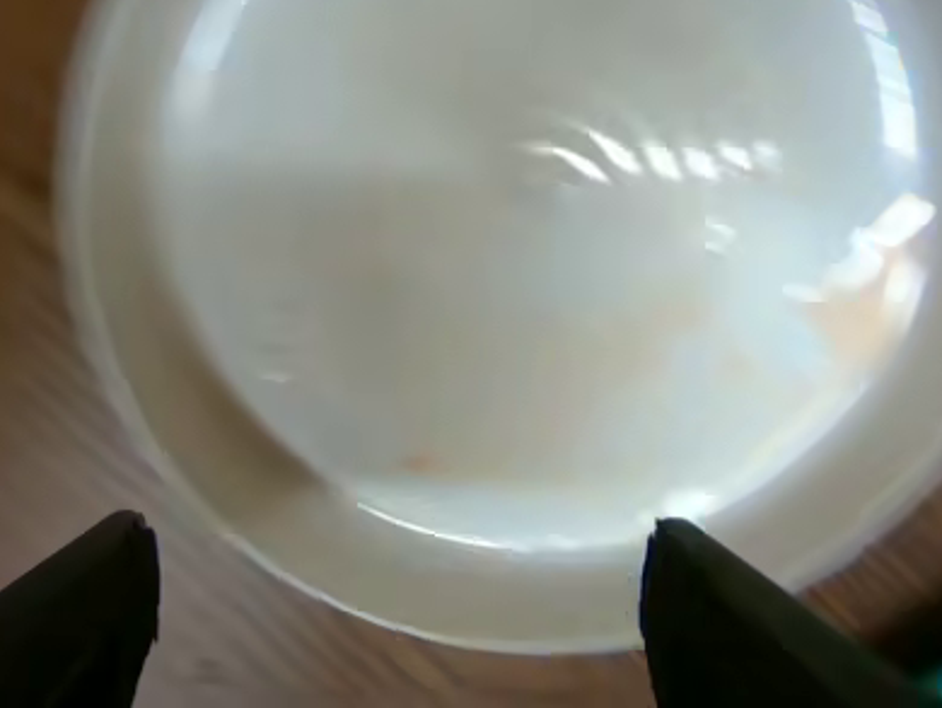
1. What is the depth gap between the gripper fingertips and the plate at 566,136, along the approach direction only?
about 0.098 metres
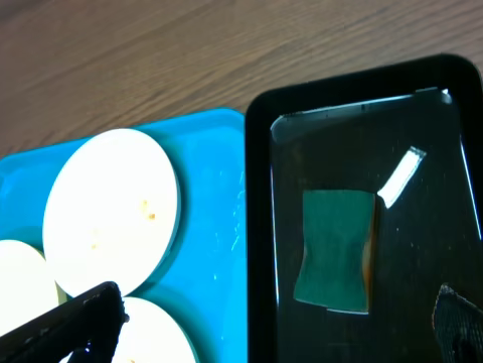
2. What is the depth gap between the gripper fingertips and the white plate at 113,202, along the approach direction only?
about 0.254 metres
